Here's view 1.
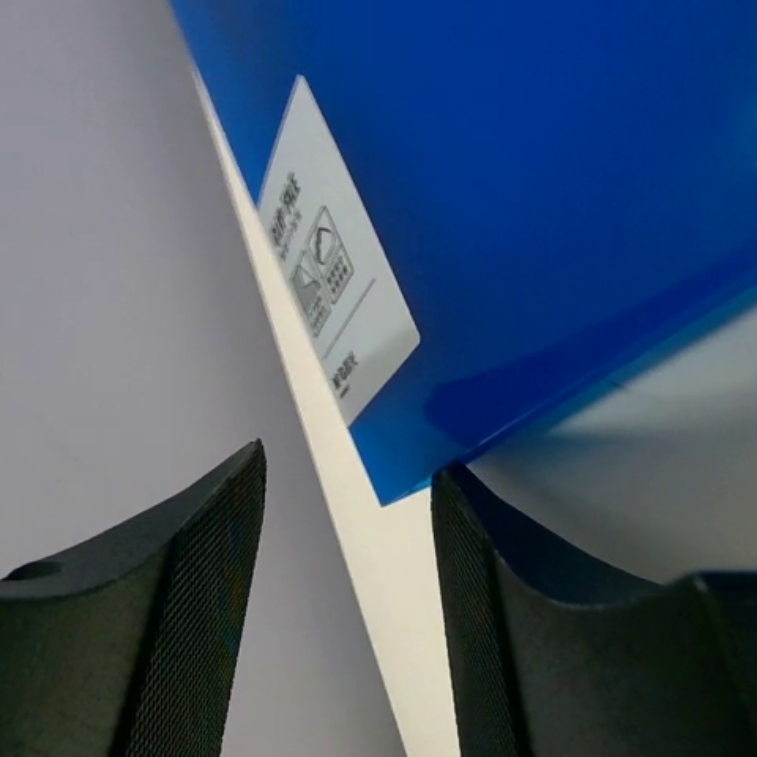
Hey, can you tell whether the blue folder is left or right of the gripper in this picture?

Right.

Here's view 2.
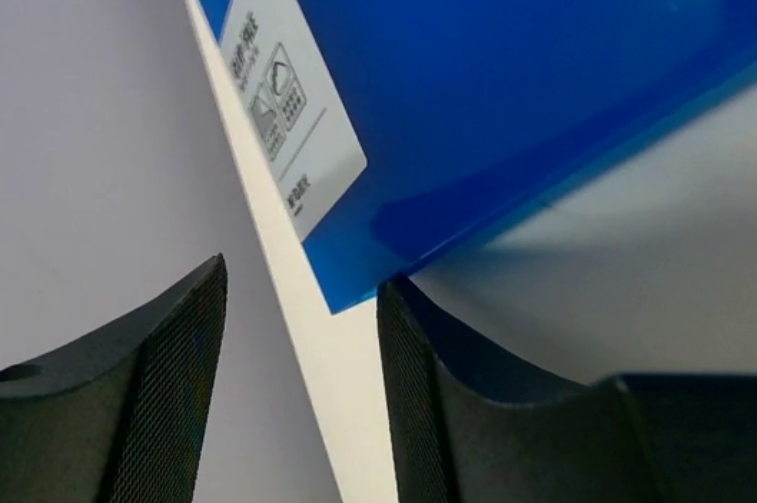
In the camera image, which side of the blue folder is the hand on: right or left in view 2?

Left.

